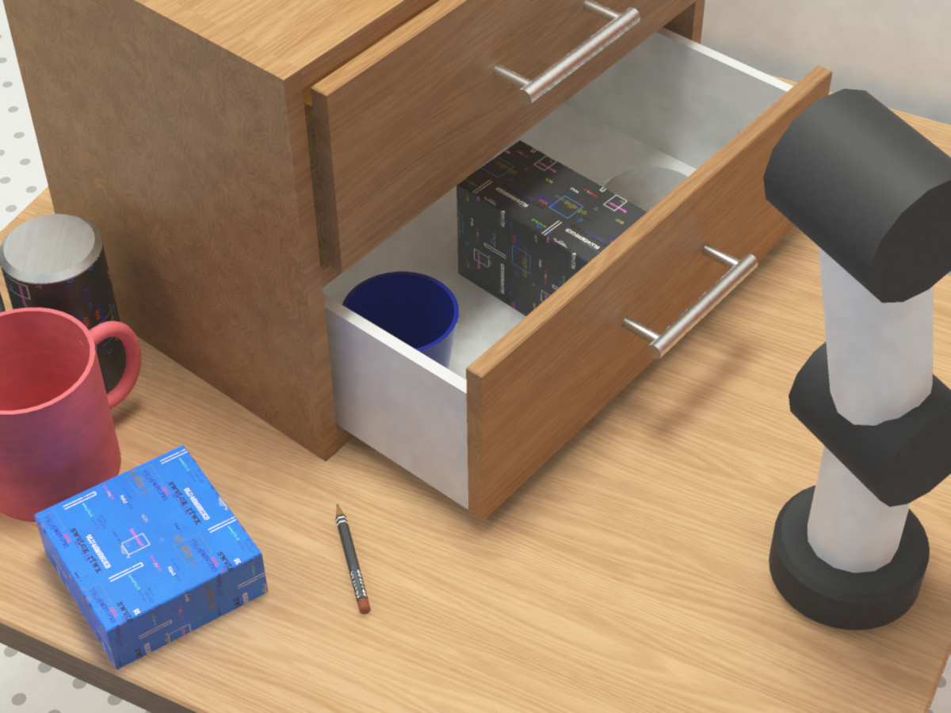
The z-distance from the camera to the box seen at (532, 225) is 1.131 meters.
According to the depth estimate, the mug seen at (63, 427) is 1.038 meters from the camera.
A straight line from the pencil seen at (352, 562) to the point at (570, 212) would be 0.278 meters long.
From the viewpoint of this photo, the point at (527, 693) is 0.995 meters away.
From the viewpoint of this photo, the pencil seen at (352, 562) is 1.055 meters away.
